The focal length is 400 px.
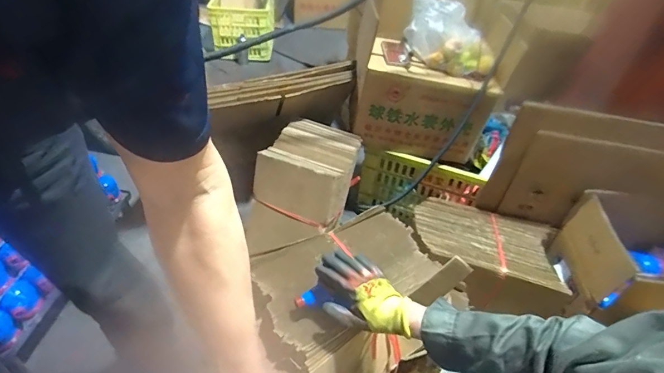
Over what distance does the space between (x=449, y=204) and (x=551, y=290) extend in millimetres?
365

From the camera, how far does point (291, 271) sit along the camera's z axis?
82.8 centimetres

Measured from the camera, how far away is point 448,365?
621 mm

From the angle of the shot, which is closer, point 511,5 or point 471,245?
point 471,245

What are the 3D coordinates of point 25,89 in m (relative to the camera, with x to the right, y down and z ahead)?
(-0.192, -0.060, 0.250)

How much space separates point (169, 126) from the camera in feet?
0.94

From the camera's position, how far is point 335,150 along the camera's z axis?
1228 millimetres

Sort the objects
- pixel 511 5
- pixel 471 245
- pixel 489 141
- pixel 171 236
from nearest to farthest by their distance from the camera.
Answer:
pixel 171 236, pixel 471 245, pixel 511 5, pixel 489 141

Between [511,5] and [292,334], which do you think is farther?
[511,5]

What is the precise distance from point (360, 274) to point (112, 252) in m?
0.41

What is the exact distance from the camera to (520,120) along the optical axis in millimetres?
1145

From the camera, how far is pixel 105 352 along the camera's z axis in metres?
1.09

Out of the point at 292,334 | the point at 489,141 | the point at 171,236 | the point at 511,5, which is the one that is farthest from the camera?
the point at 489,141

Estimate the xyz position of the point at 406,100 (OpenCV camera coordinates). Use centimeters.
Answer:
(22.4, -25.7, 121.7)

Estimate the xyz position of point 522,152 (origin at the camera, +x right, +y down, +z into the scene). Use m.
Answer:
(0.547, -0.096, 1.165)

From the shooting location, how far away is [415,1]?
124.6 cm

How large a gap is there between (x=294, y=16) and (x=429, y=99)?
181.0 centimetres

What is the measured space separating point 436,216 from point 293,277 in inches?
21.91

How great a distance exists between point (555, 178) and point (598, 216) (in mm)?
145

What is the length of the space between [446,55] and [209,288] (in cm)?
111.6

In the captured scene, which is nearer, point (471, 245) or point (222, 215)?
point (222, 215)

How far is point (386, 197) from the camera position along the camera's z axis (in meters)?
1.45

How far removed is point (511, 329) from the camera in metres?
0.57
